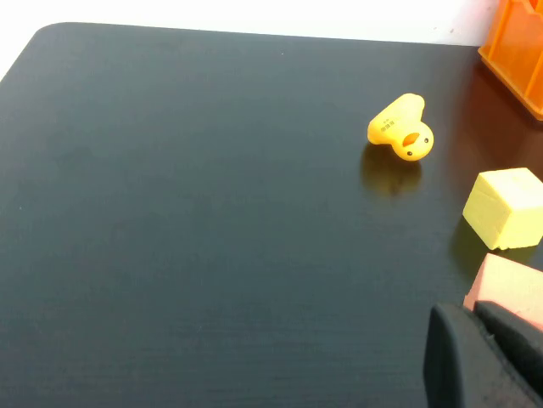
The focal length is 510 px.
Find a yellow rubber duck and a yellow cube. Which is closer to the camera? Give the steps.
Yellow rubber duck: pixel (400, 127), depth ≈ 38.0 cm
Yellow cube: pixel (506, 207), depth ≈ 30.7 cm
Depths: 30.7 < 38.0
Answer: yellow cube
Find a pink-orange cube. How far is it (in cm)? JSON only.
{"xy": [508, 288], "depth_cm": 25.3}
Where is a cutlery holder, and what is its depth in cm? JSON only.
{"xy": [517, 52], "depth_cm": 49.7}
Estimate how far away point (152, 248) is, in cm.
30.6
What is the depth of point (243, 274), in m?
0.295
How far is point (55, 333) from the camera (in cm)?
25.6
